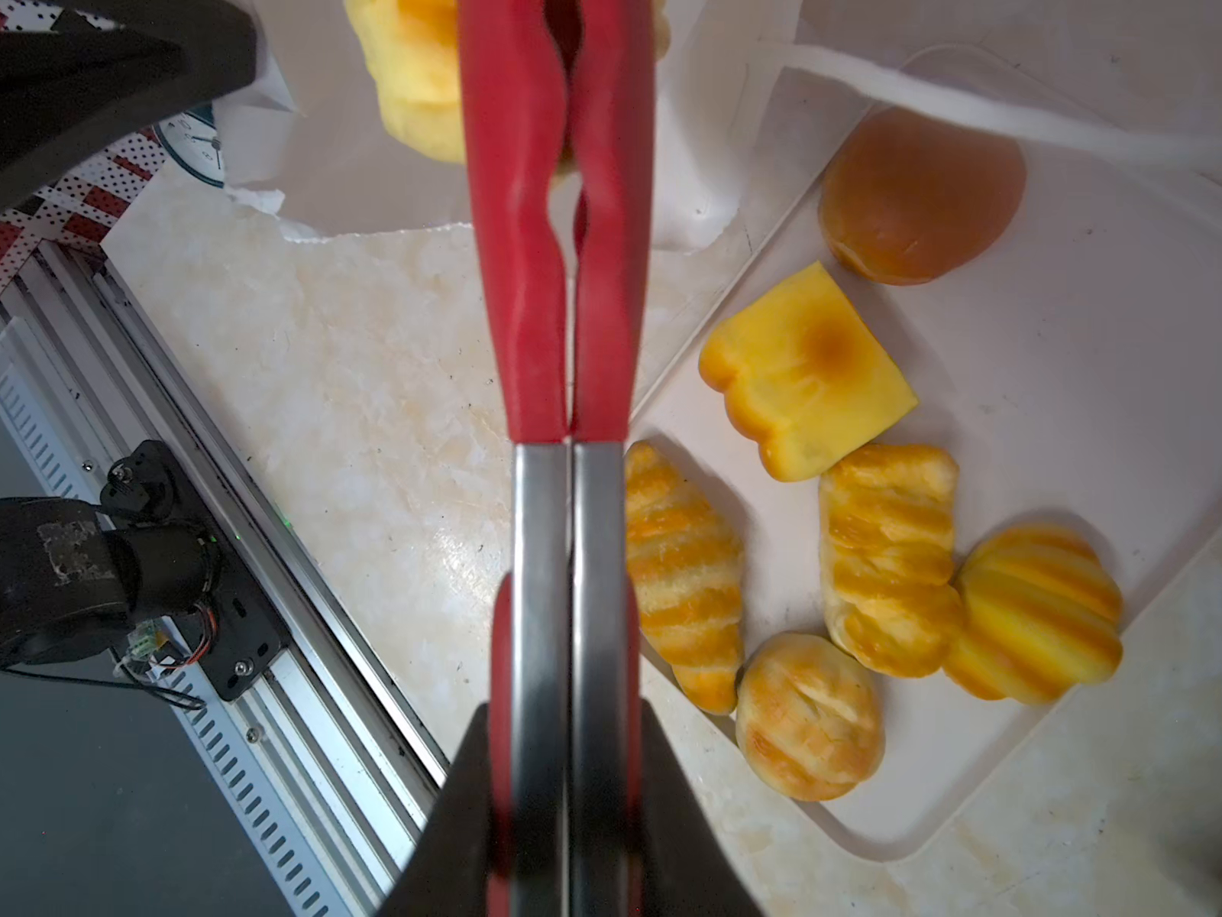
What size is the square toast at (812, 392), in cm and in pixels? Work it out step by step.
Physical span ≈ 8.9 cm
Edge pixels: (751, 303), (852, 450)
Span in the image = √((852 - 751)² + (450 - 303)²) = 178 px
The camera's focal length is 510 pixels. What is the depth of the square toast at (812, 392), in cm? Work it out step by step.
Distance from the camera = focal length · physical span / span in the image = 510 · 8.9 / 178 = 25.5 cm
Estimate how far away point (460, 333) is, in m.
0.37
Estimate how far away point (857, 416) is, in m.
0.27
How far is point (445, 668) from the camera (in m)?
0.36
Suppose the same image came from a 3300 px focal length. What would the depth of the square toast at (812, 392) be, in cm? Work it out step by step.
Distance from the camera = focal length · physical span / span in the image = 3300 · 8.9 / 178 = 165.0 cm
